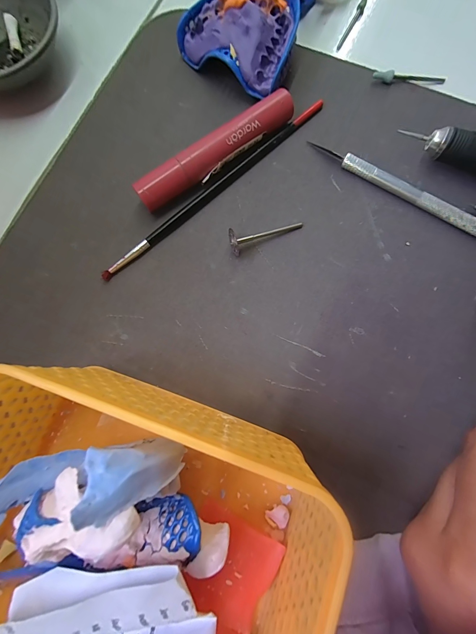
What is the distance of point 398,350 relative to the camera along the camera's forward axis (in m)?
0.15

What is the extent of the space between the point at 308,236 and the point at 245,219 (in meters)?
0.04

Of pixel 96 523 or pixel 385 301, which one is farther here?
pixel 385 301

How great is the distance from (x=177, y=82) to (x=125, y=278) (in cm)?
13.8

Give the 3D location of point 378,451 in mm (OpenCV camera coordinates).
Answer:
(72, 69, 138)

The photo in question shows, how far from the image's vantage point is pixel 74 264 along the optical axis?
16.1 cm

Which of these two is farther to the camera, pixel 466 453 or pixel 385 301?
pixel 385 301

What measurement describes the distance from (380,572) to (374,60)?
483 mm

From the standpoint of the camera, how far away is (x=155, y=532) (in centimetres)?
10.3

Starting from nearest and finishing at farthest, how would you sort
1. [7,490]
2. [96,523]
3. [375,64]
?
[96,523] → [7,490] → [375,64]

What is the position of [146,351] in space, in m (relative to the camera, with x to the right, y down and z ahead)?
(-0.051, 0.019, 0.150)

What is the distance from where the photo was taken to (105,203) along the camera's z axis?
0.548 feet

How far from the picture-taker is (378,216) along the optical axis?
0.526 ft

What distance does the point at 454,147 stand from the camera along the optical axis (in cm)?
14.8

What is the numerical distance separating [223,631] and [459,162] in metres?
0.26

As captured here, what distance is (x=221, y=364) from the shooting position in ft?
0.48

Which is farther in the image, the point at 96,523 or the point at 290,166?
the point at 290,166

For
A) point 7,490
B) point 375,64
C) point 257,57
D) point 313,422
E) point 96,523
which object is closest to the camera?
point 96,523

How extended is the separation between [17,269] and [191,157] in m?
0.12

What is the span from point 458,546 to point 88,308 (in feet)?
0.62

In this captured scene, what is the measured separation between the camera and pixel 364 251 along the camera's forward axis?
0.16m

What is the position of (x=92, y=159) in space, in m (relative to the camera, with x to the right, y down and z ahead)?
(-0.093, -0.101, 0.173)

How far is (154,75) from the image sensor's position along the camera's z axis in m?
0.18
